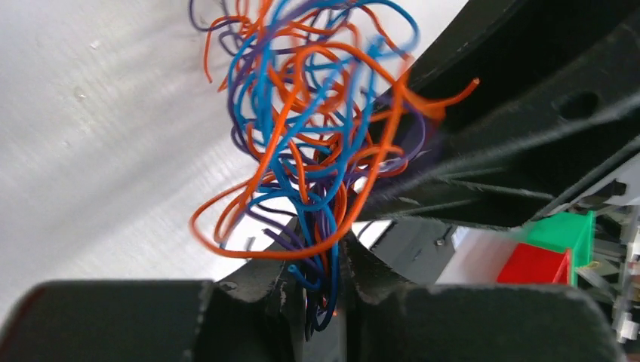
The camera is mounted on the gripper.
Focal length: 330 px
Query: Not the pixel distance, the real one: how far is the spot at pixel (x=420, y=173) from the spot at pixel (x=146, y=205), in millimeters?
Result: 156 millimeters
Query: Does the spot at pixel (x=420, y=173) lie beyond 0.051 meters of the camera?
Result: Yes
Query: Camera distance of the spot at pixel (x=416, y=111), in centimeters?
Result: 12.6 centimeters
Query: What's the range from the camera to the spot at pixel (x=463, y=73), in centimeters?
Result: 12.3 centimeters
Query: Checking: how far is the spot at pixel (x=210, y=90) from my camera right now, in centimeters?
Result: 20.5 centimeters
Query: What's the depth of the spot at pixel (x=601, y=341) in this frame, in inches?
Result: 1.3 inches
